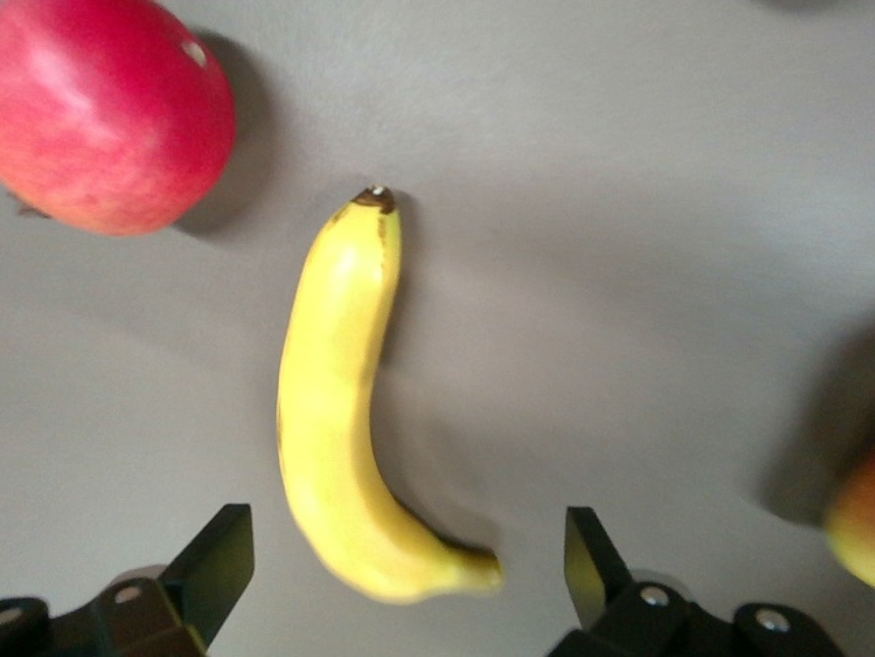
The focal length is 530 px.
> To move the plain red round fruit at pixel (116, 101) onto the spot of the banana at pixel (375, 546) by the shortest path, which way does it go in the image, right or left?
right
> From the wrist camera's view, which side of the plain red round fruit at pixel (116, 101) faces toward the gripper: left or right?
right
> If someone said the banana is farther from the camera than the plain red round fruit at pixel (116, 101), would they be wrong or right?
right
